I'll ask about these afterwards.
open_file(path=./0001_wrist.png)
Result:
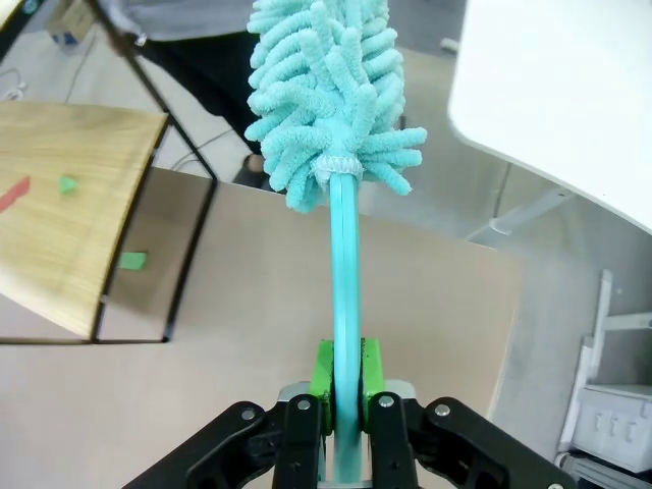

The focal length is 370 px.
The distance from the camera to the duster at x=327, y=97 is 12.3 cm.
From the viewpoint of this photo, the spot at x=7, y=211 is 26.5 cm away.
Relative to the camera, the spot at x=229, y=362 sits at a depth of 39.8 cm.
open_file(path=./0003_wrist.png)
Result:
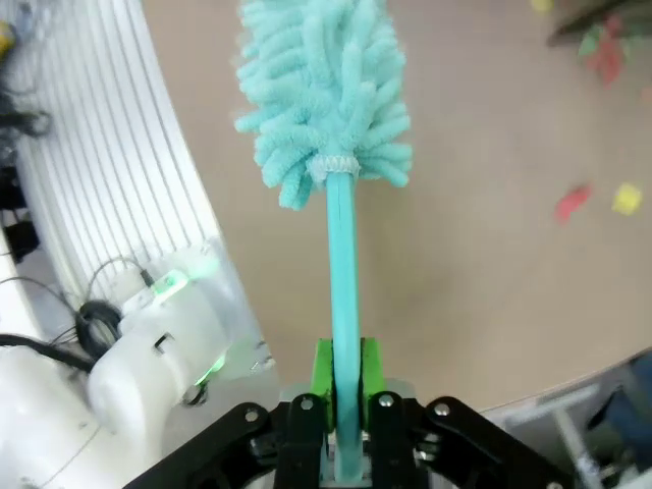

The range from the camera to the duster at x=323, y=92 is 11.9 cm.
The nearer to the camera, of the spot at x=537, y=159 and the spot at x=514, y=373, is the spot at x=537, y=159.
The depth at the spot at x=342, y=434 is 11.9 cm.
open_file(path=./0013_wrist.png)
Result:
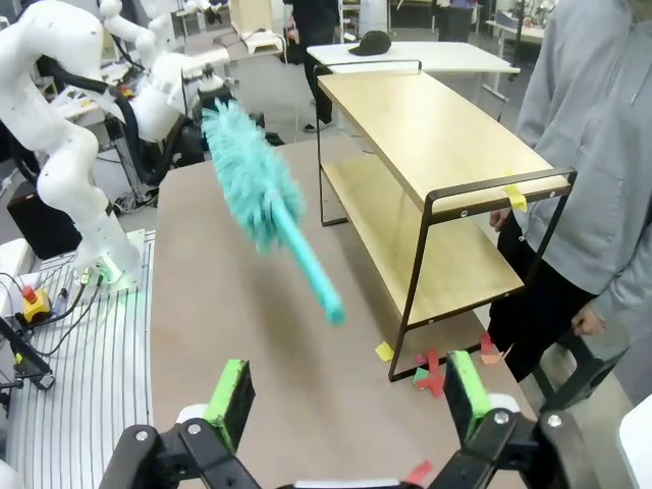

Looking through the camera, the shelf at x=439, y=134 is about 43.3 cm away.
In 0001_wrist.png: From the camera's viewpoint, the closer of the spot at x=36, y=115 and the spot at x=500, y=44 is the spot at x=36, y=115.
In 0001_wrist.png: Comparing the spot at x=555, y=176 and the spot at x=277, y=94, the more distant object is the spot at x=555, y=176.
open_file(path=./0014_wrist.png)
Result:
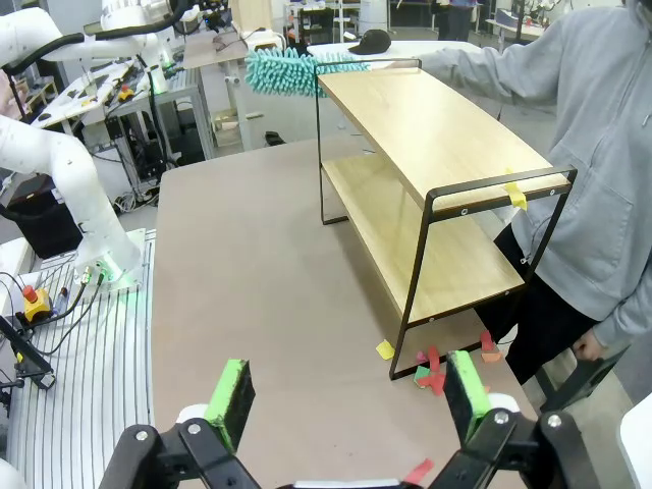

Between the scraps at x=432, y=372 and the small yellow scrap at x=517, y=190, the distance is 34.0 cm.
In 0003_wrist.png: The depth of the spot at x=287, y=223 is 38.1 cm.
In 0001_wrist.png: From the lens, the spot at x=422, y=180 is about 129.4 cm away.
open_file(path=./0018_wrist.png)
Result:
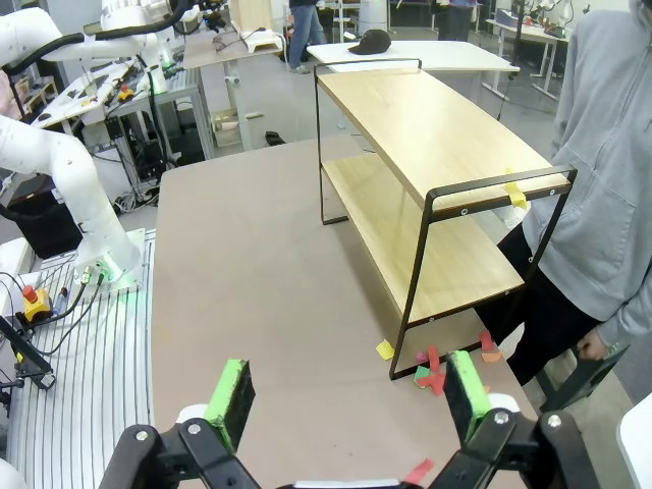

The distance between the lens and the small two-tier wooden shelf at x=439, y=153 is 39.8 cm.
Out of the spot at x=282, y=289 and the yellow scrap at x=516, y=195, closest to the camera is the yellow scrap at x=516, y=195.
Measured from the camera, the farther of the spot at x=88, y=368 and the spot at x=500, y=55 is the spot at x=500, y=55.
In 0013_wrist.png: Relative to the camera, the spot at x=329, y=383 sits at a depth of 56.5 cm.
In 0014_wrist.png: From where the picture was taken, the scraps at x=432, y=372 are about 56.3 cm away.
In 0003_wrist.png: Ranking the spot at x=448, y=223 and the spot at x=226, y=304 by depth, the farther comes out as the spot at x=226, y=304.
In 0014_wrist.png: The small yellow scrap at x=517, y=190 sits 34.8 cm from the camera.
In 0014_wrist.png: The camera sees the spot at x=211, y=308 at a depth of 67.6 cm.
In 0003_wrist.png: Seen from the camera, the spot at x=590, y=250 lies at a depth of 33.8 cm.
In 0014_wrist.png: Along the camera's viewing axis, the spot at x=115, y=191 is 228.8 cm out.
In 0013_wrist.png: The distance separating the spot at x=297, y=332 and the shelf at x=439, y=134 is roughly 40.3 cm.
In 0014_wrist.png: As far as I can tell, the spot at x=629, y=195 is 40.2 cm from the camera.
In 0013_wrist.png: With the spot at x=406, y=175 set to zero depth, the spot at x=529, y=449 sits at -28.9 cm.
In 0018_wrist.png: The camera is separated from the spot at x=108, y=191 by 227.3 cm.
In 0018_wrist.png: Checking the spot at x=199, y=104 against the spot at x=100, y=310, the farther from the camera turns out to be the spot at x=199, y=104.
